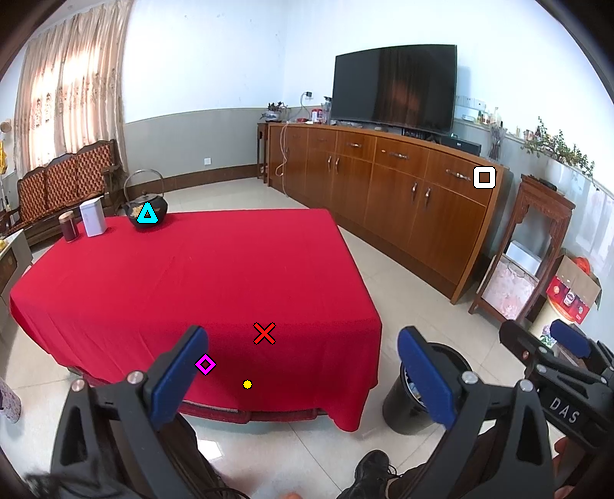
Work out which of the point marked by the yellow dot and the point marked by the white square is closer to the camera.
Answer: point marked by the yellow dot
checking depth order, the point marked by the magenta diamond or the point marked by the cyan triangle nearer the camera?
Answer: point marked by the magenta diamond
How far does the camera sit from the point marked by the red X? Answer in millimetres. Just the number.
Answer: 367
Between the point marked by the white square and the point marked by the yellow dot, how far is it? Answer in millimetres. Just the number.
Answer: 1198
